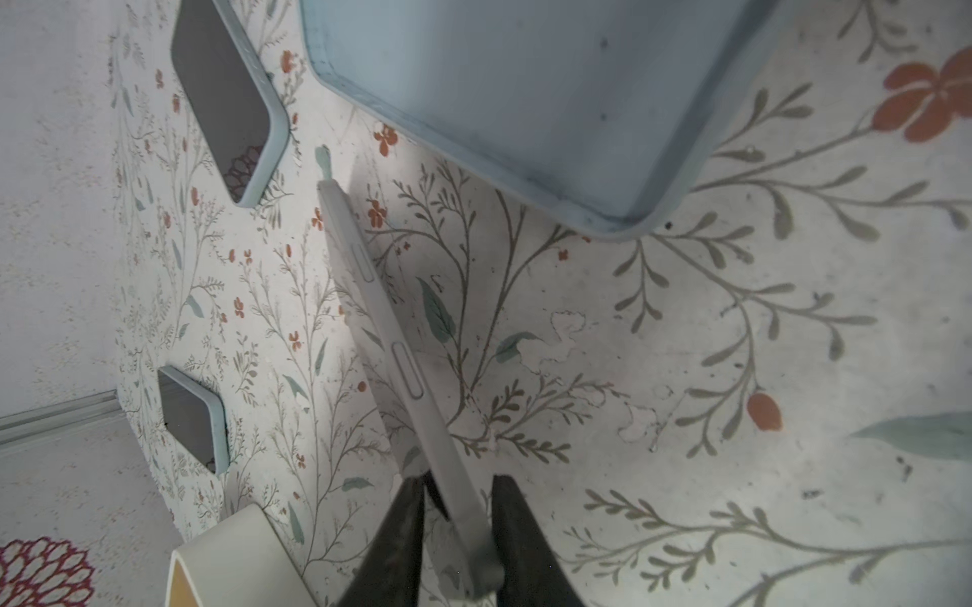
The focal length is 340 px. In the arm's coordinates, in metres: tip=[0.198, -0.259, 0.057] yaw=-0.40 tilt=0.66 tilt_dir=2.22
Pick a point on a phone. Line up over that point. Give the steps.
Phone: pixel (234, 102)
Going straight down, the gripper lands at: (533, 415)
Offset right in the picture ≈ -0.195 m
Offset up in the picture ≈ 0.146 m
Picture right, in the arm's axes = (cos(yaw), sin(yaw)) = (cos(-0.40), sin(-0.40)) = (0.921, -0.389)
Picture up, in the arm's axes = (-sin(yaw), cos(yaw)) = (0.389, 0.921)
Move = offset right × picture right + offset up × picture up = -0.195 × (0.921, -0.389) + 0.146 × (0.389, 0.921) = (-0.123, 0.210) m
New position = tip + move = (0.198, -0.259) + (-0.123, 0.210) = (0.075, -0.049) m
Length of the move = √((-0.123)² + 0.210²) = 0.243 m
Lined up already (within 0.02 m)? 0.243 ≥ 0.02, so no
